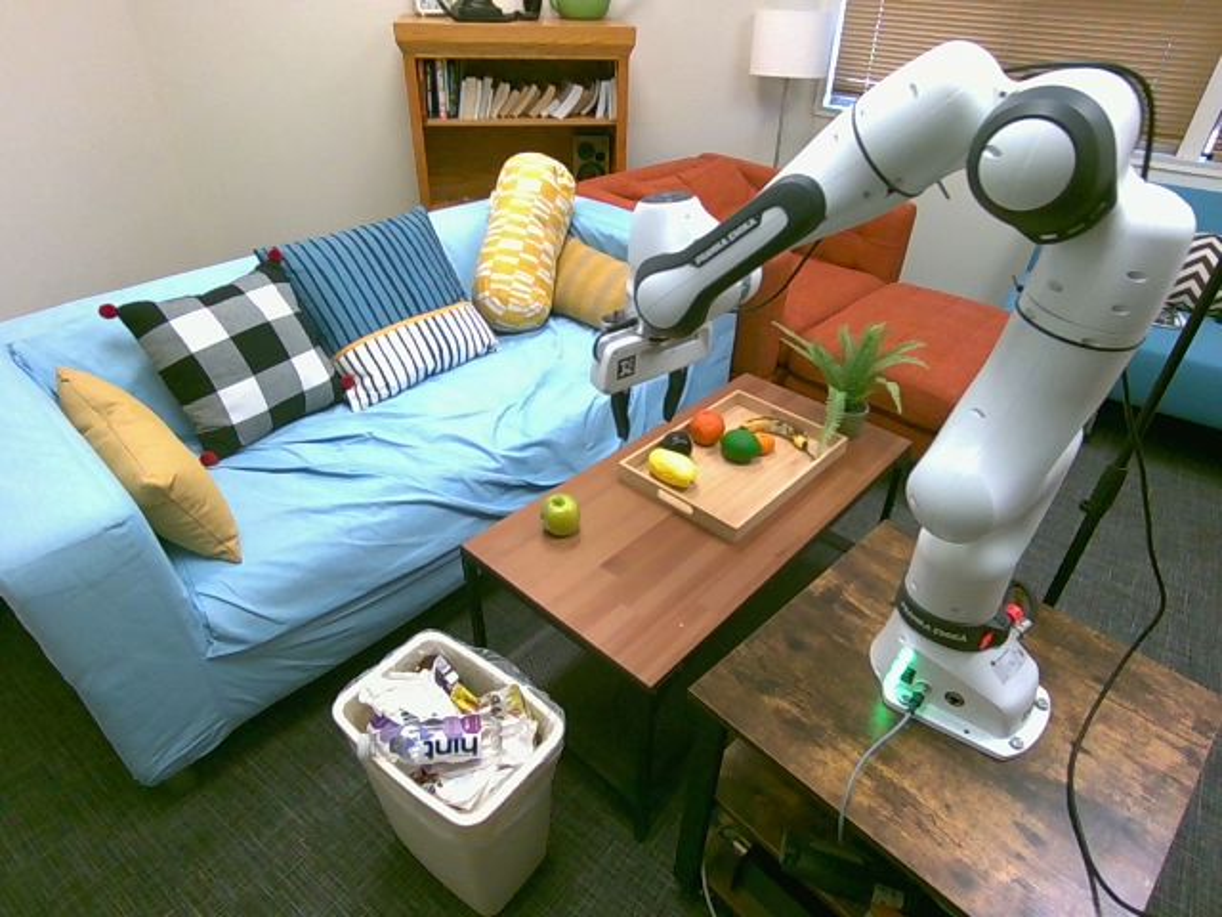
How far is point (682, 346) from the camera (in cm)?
109.6
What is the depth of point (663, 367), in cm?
109.3
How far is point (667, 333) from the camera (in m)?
0.897
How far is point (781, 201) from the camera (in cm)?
76.5
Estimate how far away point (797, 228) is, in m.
0.770
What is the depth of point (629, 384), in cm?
106.8
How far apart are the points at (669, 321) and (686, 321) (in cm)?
2.0
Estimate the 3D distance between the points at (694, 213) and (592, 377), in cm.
25.2
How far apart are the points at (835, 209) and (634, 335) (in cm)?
34.3
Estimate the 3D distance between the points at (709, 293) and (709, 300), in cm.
1.1
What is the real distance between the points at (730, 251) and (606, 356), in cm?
25.6
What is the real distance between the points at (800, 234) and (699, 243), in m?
0.111
